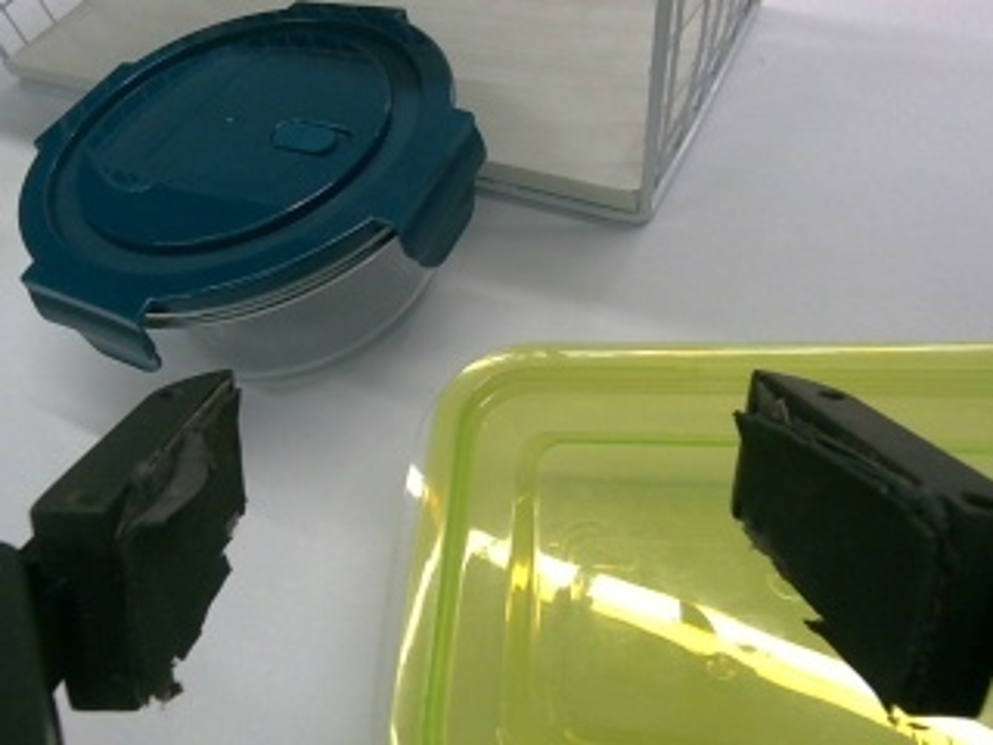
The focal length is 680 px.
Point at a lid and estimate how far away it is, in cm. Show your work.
Location: (274, 147)
Edges: (31, 252), (451, 100)
Apparent size = √((451 − 31)² + (252 − 100)²) = 447 px
True size ≈ 13.7 cm
Depth = focal length × true size / apparent size = 680 × 13.7 / 447 = 20.8 cm
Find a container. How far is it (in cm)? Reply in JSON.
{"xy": [588, 76], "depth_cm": 28.8}
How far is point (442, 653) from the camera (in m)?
0.182
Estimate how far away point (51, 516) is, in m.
0.064
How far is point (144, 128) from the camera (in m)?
0.230
